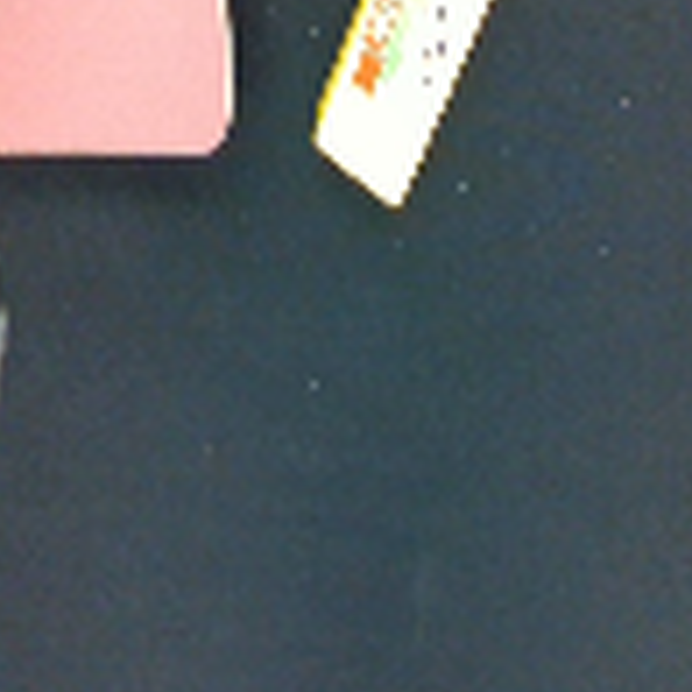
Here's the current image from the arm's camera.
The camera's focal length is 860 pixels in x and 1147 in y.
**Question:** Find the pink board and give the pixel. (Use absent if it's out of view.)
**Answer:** <81, 17>

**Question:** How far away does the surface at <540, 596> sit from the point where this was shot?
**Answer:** 35.3cm.

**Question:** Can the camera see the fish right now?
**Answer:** No.

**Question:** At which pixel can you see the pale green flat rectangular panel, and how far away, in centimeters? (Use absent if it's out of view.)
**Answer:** absent

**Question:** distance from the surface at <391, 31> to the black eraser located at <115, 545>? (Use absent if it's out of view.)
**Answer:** absent

